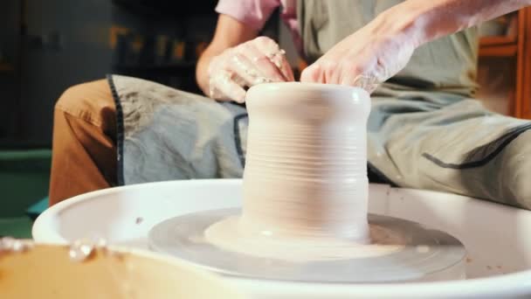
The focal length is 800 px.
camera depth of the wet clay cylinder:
83.4 cm.
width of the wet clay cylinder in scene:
12.7 cm.
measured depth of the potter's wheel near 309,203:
83.6 cm.
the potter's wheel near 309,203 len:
32.7 cm.
